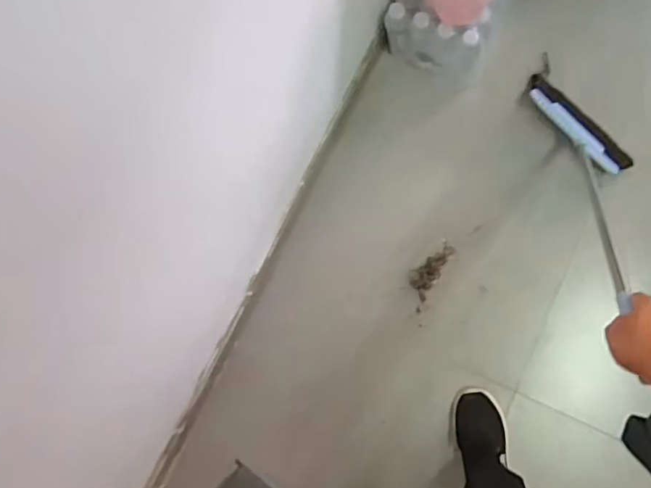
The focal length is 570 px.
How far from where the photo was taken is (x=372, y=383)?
1.238 meters

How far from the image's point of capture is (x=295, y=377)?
125.0 centimetres

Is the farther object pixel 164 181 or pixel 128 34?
pixel 164 181

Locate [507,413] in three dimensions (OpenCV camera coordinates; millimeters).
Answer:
(391, 361, 1167)

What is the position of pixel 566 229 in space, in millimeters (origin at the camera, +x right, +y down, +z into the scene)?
(538, -30, 1175)

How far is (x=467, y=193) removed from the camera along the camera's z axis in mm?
1219

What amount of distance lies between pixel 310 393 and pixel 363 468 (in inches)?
7.44

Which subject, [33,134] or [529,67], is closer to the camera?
[33,134]

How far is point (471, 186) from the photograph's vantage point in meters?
1.217

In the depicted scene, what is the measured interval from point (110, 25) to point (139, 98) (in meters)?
0.094

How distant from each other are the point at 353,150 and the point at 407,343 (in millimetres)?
440

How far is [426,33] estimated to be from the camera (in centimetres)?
112.5

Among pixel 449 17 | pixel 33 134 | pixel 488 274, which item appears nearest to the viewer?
pixel 33 134

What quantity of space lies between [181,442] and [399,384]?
44.8 cm

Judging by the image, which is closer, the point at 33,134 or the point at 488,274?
the point at 33,134

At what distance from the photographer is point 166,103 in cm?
80.5

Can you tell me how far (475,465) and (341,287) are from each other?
457 mm

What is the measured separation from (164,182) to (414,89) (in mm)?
635

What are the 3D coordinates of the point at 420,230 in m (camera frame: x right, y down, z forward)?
(0.218, -0.030, 1.241)

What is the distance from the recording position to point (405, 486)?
46.71 inches

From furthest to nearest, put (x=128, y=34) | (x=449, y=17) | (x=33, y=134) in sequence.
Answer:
1. (x=449, y=17)
2. (x=128, y=34)
3. (x=33, y=134)

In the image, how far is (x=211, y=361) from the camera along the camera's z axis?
1224 mm

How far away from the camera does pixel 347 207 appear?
125.5 centimetres
